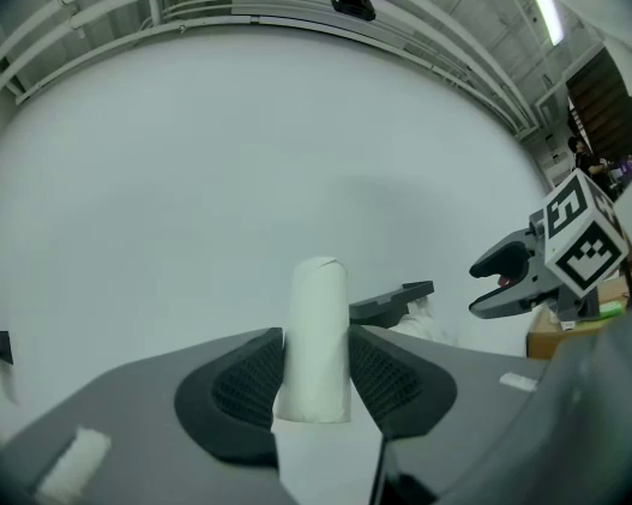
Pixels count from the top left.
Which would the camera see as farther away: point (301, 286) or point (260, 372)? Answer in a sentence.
I'd go with point (301, 286).

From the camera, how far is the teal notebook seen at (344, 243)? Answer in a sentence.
I don't see the teal notebook anywhere in the frame.

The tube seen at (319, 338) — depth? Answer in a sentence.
It's roughly 4.4 inches from the lens.

